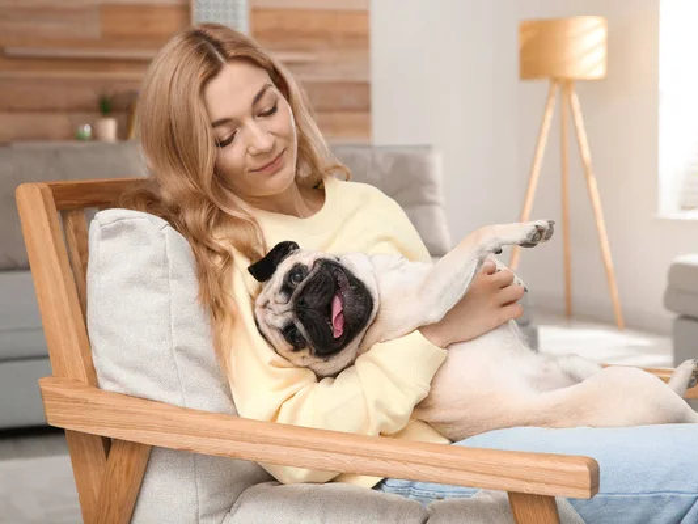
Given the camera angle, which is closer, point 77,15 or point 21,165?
point 21,165

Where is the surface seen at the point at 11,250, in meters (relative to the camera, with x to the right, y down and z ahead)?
(-1.32, -0.04, 4.19)

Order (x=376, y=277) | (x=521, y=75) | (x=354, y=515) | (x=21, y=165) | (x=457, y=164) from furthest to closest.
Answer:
(x=457, y=164) → (x=521, y=75) → (x=21, y=165) → (x=376, y=277) → (x=354, y=515)

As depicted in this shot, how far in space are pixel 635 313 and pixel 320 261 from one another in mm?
4529

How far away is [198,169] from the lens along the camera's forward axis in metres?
1.81

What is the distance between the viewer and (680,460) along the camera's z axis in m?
1.49

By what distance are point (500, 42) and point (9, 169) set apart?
3.67m

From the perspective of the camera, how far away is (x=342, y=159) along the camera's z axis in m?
4.46

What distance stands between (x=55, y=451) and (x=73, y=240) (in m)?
1.85

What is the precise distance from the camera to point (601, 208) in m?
6.21

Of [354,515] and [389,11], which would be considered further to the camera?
[389,11]

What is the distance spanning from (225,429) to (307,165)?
0.79 m

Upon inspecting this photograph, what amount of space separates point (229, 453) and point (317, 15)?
5.97 m

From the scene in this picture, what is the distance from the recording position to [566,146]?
6217mm

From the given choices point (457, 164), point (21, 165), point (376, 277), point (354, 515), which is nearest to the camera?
point (354, 515)

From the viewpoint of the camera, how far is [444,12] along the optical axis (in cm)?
697

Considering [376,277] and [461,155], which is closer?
[376,277]

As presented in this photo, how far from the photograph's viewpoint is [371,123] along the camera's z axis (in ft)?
23.6

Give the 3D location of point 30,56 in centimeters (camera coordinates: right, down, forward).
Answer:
(-191, -123, 645)

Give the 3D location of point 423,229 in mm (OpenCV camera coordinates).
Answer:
(305, -131, 4397)

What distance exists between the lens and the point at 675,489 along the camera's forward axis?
1.47 m

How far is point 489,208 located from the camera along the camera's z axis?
7078 millimetres

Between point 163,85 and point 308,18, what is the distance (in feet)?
17.9
